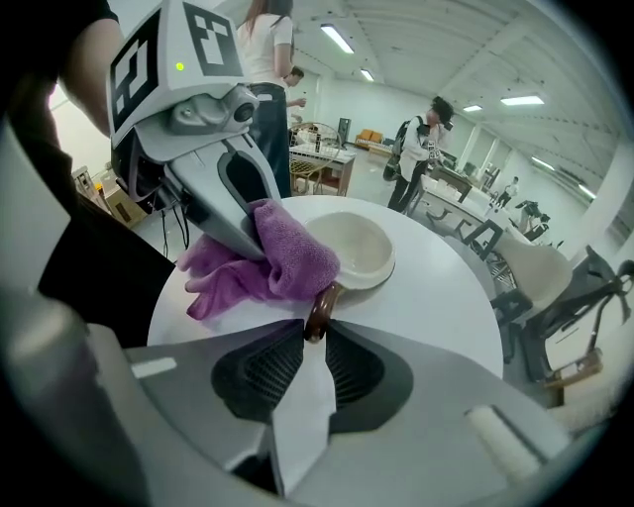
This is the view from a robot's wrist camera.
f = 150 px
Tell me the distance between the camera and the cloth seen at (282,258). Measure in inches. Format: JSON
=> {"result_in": 3.9}
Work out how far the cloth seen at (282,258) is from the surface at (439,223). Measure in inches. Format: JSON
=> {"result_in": 74.0}
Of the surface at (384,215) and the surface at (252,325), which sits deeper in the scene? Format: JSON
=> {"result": "surface at (384,215)"}
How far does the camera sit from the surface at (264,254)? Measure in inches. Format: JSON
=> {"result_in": 4.3}
